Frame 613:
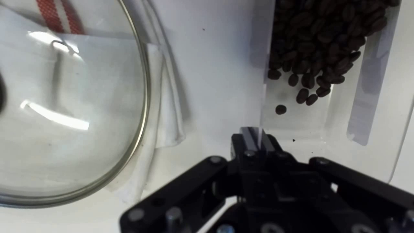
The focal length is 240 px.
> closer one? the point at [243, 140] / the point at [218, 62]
point at [243, 140]
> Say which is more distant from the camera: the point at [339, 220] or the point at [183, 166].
point at [183, 166]
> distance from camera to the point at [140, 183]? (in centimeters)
21.8
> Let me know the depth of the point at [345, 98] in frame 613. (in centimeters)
22.1
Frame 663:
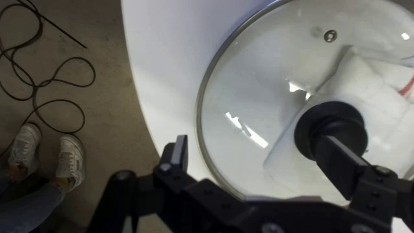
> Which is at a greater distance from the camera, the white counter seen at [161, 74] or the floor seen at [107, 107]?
floor
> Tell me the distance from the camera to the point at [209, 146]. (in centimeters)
27.7
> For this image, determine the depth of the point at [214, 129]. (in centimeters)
26.8
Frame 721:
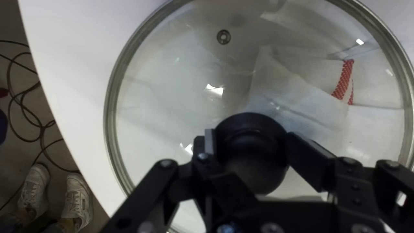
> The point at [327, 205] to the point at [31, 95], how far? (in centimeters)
122.7
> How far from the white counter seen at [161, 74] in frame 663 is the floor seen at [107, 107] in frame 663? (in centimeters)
87.3
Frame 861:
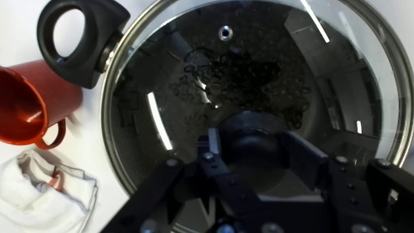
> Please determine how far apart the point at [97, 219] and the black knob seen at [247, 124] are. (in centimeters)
37.3
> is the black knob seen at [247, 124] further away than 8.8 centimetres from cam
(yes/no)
Yes
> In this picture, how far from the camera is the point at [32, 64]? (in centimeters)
27.5
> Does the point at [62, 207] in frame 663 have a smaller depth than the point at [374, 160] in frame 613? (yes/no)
No
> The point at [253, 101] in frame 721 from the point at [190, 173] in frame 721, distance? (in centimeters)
9.6
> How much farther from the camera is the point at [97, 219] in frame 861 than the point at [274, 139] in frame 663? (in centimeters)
14.6
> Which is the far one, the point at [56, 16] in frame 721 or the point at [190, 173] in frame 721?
point at [56, 16] in frame 721
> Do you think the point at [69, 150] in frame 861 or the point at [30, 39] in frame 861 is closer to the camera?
point at [30, 39] in frame 861
